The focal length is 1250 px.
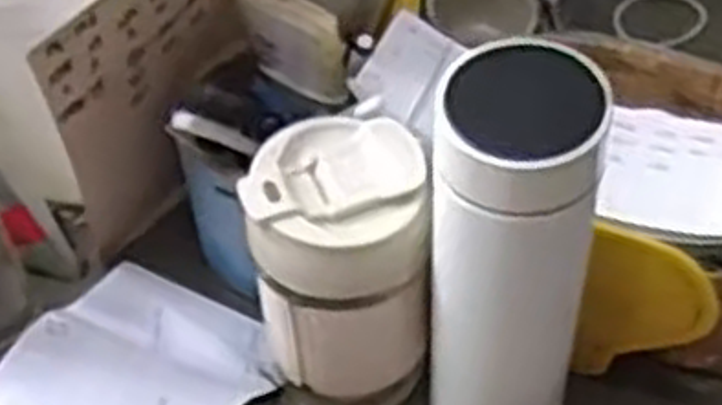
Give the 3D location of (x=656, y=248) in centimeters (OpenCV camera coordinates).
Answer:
(12.8, 2.0, 55.4)

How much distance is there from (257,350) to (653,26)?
332 mm

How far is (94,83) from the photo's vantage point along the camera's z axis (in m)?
0.581

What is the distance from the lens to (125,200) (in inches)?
26.83

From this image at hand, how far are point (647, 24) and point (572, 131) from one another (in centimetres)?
37.2

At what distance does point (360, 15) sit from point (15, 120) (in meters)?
0.197

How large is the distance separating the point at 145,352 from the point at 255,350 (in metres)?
0.065

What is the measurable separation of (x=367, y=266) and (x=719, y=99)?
0.232 metres

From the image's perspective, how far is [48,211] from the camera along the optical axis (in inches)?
27.56

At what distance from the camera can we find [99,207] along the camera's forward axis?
66.7 centimetres

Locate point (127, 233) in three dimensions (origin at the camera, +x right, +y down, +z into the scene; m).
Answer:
(-0.132, 0.018, 0.702)

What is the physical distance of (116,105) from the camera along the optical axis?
1.996 feet

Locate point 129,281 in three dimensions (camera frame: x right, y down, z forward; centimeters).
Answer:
(-13.0, 4.4, 69.6)

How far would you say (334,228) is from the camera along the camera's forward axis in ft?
1.738

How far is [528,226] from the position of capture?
1.605 ft

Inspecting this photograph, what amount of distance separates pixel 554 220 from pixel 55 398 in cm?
25.5

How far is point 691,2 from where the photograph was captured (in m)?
0.810

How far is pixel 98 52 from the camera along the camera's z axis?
56.9 cm
